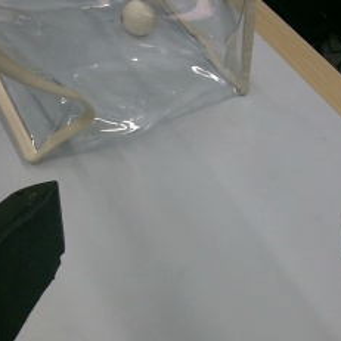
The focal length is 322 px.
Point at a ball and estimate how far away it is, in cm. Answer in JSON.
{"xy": [138, 16], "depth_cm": 40.5}
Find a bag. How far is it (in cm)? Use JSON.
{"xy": [110, 81], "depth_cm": 34.5}
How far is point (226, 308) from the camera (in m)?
0.24
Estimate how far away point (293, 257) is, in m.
0.28
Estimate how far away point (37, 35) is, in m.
0.36
